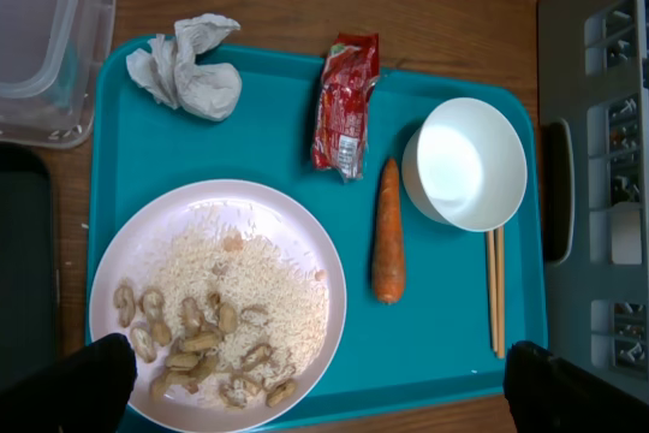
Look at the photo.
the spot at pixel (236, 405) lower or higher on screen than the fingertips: Lower.
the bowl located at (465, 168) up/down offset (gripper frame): Down: 5.3 centimetres.
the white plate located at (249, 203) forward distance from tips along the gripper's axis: 21.2 centimetres.
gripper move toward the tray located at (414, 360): Right: 8.6 centimetres; down: 20.3 centimetres; forward: 19.4 centimetres.
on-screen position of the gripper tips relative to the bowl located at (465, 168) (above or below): Below.
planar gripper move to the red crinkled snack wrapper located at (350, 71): Right: 2.6 centimetres; up: 3.7 centimetres.
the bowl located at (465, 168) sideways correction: Right: 14.2 centimetres.
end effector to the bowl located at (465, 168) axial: 29.3 centimetres.
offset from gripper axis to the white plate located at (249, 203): Left: 5.6 centimetres; down: 5.4 centimetres.
